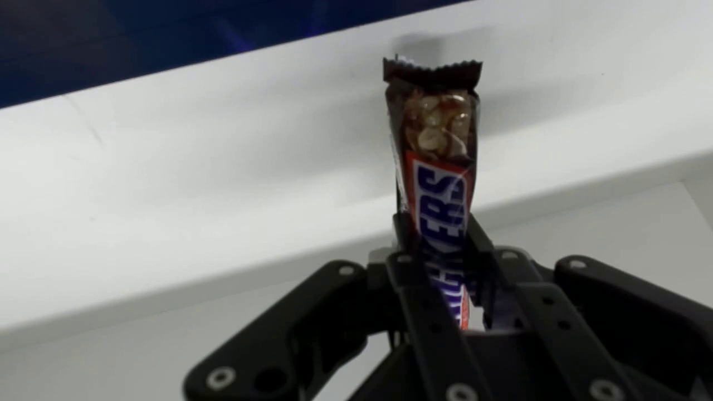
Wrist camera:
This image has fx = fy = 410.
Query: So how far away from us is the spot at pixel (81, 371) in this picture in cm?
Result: 41.2 cm
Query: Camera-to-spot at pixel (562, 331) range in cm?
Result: 8.6 cm
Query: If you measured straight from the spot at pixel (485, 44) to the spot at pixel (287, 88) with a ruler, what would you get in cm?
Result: 8.3 cm
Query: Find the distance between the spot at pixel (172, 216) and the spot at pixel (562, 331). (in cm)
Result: 21.7 cm
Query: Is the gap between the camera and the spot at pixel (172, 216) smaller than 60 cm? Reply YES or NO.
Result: YES
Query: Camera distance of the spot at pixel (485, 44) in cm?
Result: 16.7 cm
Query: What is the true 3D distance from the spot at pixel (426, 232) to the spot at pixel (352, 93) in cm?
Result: 6.9 cm
